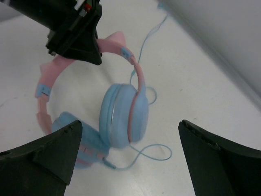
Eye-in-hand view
Quick one: how much further out is the point at <105, 16> than the ear cups at <121, 115>?
1) 67.7 cm
2) 46.6 cm
3) 32.2 cm
3
quick q: the point at <17, 183> under 5 cm from the cam?
1) No
2) Yes
1
Next: the point at <123, 111> or the point at <46, 49>, which is closer to the camera?
1) the point at <123, 111>
2) the point at <46, 49>
1
